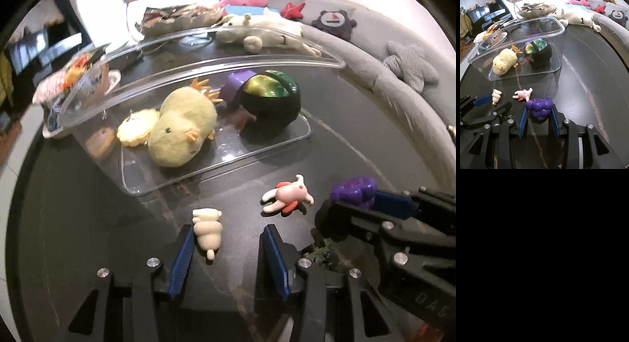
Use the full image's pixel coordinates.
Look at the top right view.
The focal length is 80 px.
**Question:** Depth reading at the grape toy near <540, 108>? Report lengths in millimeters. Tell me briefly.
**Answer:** Roughly 100 mm.

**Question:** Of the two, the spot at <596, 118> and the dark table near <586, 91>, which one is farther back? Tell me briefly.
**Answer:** The dark table near <586, 91> is further.

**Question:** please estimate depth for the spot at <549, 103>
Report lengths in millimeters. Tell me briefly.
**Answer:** Looks like 103 mm.

